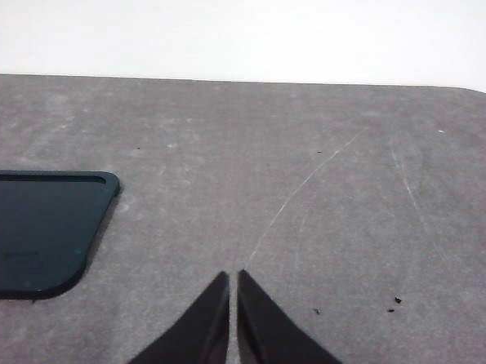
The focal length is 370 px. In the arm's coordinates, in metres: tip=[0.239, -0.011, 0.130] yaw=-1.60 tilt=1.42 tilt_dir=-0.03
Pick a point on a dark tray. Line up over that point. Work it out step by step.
Dark tray: pixel (29, 237)
Where the gripper would land: below the image
Offset right in the image ≈ -0.166 m
Offset up in the image ≈ 0.153 m
Image right, in the arm's axes = (cos(yaw), sin(yaw)) = (cos(-1.60), sin(-1.60)) = (-0.029, -1.000)
Image up, in the arm's axes = (-sin(yaw), cos(yaw)) = (1.000, -0.029)
Move = offset right · image right + offset up · image up = -0.166 · (-0.029, -1.000) + 0.153 · (1.000, -0.029) = (0.158, 0.162) m
Target = tip + move = (0.239, -0.011) + (0.158, 0.162) = (0.397, 0.151) m
Length of the move = √(0.158² + 0.162²) = 0.226 m
Lined up before moving (within 0.02 m)? 0.226 ≥ 0.02, so no
